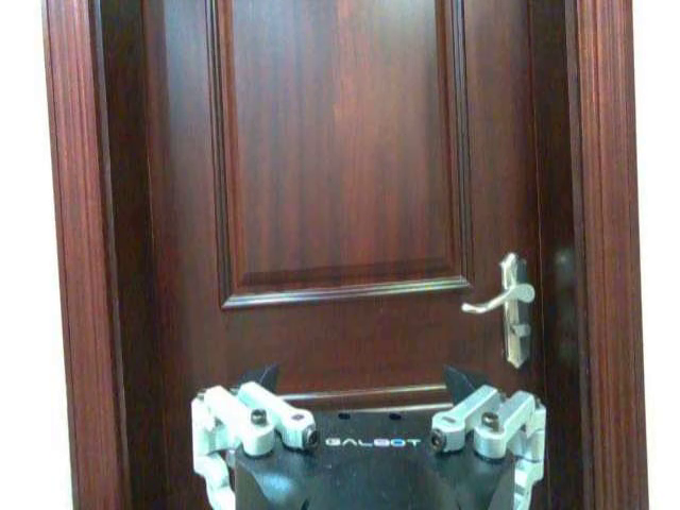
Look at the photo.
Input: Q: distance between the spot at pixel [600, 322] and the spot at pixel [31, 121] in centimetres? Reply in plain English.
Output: distance from the spot at pixel [600, 322] to the spot at pixel [31, 121] is roughly 87.2 centimeters
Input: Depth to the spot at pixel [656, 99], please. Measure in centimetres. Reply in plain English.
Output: Seen from the camera, the spot at pixel [656, 99] lies at a depth of 48.8 centimeters.
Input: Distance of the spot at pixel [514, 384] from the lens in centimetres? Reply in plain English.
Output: From the viewpoint of this photo, the spot at pixel [514, 384] is 58.8 centimeters away.
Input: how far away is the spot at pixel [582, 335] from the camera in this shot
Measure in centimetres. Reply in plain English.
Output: The camera is separated from the spot at pixel [582, 335] by 49.2 centimeters.
